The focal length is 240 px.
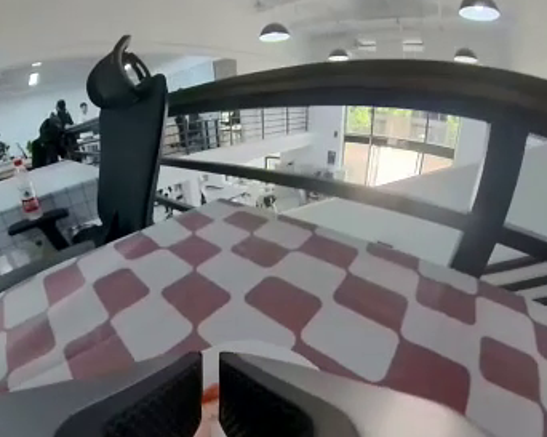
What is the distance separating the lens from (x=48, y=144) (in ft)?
4.770

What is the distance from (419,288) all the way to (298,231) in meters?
0.214

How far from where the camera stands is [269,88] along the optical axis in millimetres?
479

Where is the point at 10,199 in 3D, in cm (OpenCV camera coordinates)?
(-108.4, -10.1, 63.6)

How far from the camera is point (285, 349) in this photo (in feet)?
0.693

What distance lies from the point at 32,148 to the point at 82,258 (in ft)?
6.935

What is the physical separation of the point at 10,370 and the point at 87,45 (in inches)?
173.48

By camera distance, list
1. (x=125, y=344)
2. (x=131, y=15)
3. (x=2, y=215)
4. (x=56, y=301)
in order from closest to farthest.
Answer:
(x=125, y=344), (x=56, y=301), (x=2, y=215), (x=131, y=15)

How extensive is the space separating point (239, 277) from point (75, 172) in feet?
3.966

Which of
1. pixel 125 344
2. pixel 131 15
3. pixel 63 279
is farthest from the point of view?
pixel 131 15

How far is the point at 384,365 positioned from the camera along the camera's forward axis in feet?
0.690

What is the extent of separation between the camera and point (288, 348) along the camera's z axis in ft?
0.738

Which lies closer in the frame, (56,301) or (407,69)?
(56,301)

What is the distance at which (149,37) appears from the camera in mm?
3187

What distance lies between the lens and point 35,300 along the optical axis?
22.7cm

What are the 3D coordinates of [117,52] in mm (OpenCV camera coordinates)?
(-339, -404, 426)

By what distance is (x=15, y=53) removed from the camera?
1.734 meters

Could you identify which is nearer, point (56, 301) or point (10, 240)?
point (56, 301)

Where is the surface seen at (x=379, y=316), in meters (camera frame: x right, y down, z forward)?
(0.126, 0.109, 0.267)

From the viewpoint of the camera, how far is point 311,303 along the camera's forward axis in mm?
283

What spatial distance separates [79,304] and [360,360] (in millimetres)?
340

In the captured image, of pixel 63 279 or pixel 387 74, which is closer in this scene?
pixel 63 279

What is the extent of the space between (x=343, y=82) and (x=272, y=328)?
401 mm
